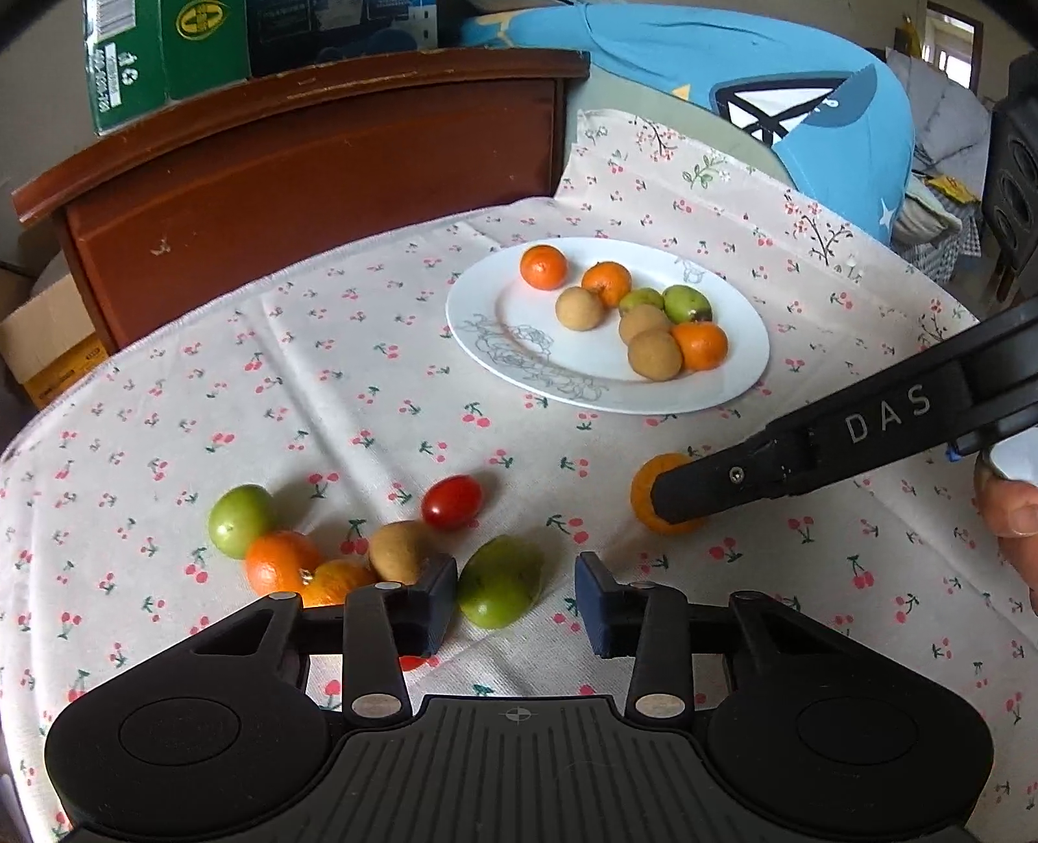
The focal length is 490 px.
To tow the blue cushion at (778, 98) toward the nearer side edge of the picture, do you pull it left?
no
Suppose the image were accidentally flipped left-to-right. On which side of centre would the brown wooden headboard at (311, 176) then be, left or right?
right
Which direction word would guide someone correctly about where the red tomato at (452, 500) is relative to the round green fruit at (241, 519), right or left?
right
To swap the round green fruit at (241, 519) and the brown fruit at (398, 549), which way should someone at the camera slide the round green fruit at (241, 519), right or left?
right
